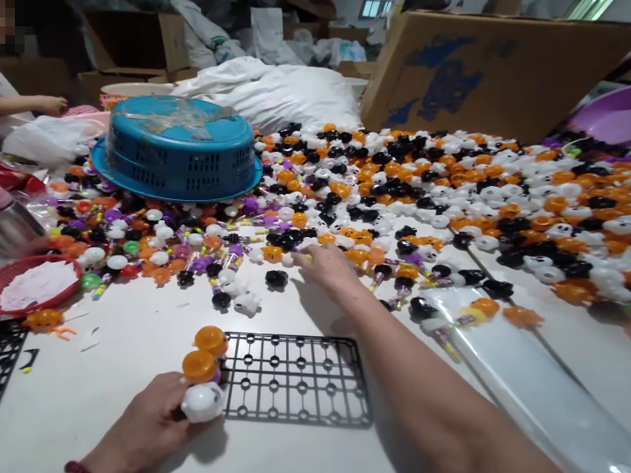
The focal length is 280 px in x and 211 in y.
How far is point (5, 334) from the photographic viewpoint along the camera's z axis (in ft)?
1.10

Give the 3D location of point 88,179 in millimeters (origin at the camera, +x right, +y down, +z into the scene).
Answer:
(-560, -185, 587)

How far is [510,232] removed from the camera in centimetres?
70.2

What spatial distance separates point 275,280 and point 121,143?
439mm

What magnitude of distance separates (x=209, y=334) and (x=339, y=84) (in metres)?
1.09

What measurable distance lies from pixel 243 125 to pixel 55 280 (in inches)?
21.18

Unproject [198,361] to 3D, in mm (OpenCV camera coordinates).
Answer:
(-119, 168, 267)

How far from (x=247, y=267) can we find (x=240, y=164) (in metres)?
0.29

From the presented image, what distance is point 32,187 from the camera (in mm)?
496

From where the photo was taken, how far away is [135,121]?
1.459ft

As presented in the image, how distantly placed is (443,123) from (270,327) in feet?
3.85

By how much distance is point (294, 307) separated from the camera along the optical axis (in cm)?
48.0

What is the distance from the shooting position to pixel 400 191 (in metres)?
0.78

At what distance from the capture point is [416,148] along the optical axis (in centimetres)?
84.7

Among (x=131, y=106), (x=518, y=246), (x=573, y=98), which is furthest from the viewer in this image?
(x=573, y=98)

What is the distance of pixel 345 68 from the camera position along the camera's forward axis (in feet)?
7.24

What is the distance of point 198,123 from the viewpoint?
0.52m

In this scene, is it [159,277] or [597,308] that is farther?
[597,308]

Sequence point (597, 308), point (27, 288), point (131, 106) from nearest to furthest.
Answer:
point (27, 288) < point (131, 106) < point (597, 308)

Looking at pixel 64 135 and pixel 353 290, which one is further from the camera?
pixel 64 135

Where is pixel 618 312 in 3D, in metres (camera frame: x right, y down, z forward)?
(0.492, 0.168, 0.583)

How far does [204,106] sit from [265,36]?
10.524 ft

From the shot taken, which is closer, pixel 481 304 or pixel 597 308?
pixel 481 304
